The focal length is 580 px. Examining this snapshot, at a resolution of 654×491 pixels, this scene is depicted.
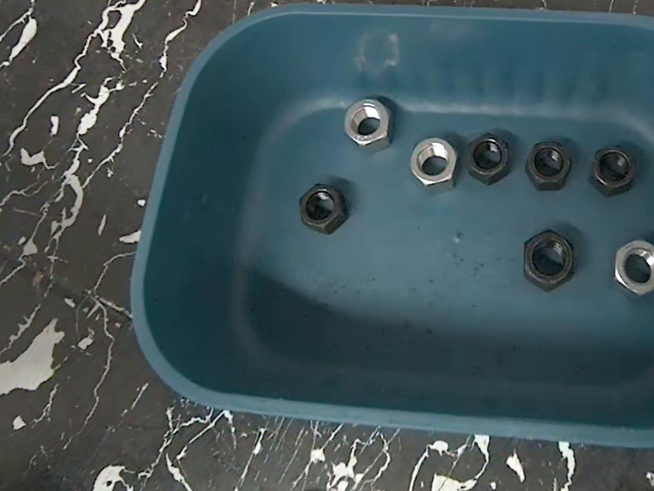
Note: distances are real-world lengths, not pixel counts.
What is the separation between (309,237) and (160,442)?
111mm

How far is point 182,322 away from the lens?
275 millimetres

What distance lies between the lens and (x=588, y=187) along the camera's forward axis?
0.269m

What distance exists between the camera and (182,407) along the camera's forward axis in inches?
12.40

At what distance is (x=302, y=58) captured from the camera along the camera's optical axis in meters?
0.295

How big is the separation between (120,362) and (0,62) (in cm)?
19.6

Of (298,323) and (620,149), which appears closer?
(620,149)

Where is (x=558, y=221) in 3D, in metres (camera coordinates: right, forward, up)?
(0.115, 0.271, 0.010)

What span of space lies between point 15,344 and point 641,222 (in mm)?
321

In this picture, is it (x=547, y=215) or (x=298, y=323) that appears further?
(x=298, y=323)

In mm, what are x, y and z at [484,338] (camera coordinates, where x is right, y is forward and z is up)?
(75, 271, -42)

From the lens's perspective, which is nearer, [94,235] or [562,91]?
[562,91]

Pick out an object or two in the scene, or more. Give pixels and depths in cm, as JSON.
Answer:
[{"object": "teal storage box", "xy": [443, 388], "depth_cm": 27.2}]

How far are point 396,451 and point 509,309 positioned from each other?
80 mm

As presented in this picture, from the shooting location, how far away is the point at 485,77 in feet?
0.913

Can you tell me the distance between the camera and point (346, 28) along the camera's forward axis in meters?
0.271

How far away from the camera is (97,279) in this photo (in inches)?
13.64

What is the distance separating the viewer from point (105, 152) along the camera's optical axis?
365 millimetres
